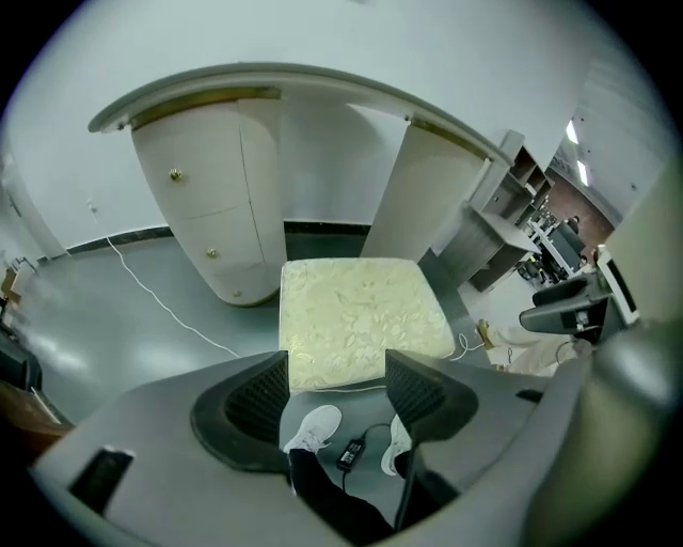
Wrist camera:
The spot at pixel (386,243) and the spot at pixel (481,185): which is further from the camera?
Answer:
spot at pixel (481,185)
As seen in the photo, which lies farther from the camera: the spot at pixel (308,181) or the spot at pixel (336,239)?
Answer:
spot at pixel (336,239)
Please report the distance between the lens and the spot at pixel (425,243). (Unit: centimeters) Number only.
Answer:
57.2
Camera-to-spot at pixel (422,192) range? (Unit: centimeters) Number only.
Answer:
44.0
